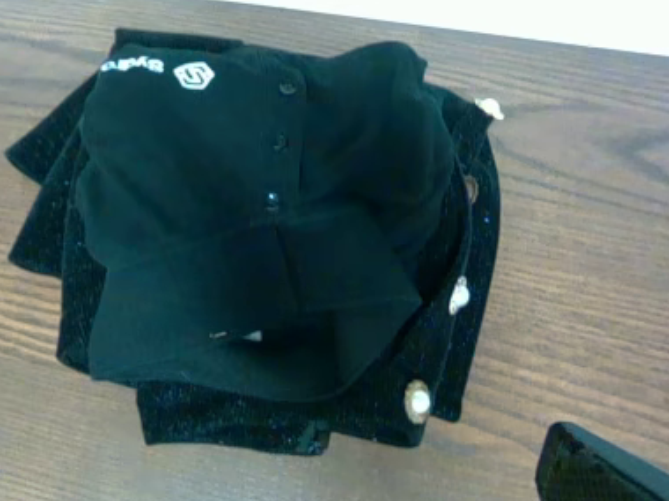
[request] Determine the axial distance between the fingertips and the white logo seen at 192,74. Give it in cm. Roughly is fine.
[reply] 30
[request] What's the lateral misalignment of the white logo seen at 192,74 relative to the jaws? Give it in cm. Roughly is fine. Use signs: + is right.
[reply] -4
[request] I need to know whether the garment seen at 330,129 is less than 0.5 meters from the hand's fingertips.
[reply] yes
